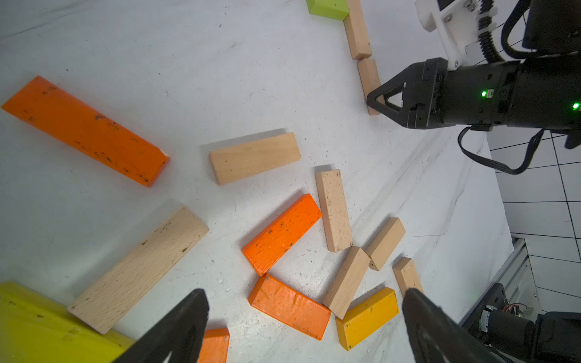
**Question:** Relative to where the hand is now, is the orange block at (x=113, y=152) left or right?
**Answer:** left

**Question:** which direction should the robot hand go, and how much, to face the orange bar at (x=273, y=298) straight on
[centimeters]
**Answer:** 2.4 cm left, 9.2 cm down

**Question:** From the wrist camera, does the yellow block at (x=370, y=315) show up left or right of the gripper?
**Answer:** right

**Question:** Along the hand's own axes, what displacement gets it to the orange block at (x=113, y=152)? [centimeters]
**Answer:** 13.6 cm left, 3.9 cm up, 8.1 cm forward

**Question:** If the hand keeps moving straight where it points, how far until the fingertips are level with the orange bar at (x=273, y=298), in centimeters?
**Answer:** 6.4 cm

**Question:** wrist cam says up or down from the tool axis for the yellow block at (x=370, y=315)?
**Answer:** down

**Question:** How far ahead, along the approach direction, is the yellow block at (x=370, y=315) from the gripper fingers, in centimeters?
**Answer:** 8.9 cm

